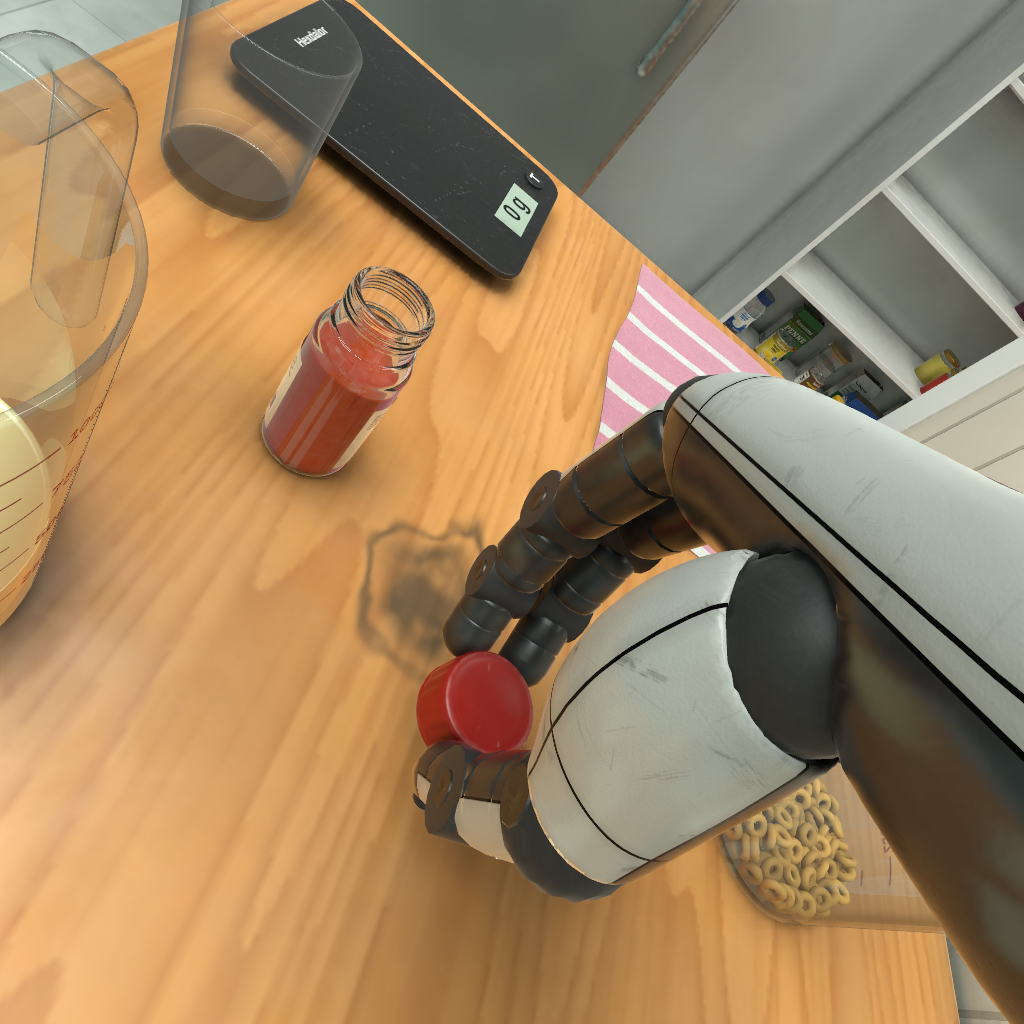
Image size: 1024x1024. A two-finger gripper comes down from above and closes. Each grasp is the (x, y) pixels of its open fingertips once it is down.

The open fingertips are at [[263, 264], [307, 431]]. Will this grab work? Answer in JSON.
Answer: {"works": false, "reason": "slips"}

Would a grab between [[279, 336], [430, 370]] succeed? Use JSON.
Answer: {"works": true}

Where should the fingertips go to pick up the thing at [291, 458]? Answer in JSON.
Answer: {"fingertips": [[286, 306], [427, 401]]}

